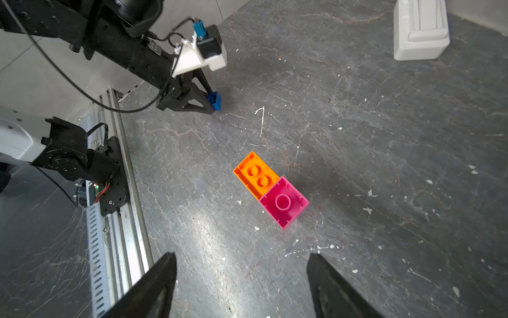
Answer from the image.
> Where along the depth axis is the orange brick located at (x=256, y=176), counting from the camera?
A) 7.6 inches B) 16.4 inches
A
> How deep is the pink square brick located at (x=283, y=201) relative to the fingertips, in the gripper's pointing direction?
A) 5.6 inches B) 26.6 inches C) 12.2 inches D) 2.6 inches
D
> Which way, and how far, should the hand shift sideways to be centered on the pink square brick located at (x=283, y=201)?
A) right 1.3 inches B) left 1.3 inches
A
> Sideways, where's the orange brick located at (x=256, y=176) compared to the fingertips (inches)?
right 0.4 inches
